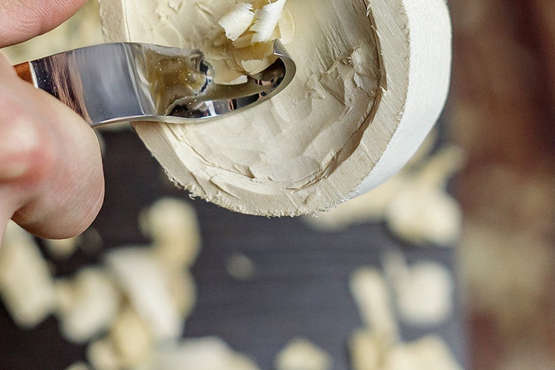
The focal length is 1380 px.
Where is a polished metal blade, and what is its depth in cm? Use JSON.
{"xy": [150, 83], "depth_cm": 27.9}
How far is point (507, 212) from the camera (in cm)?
56.3
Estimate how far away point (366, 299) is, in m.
0.427
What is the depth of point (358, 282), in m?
0.429
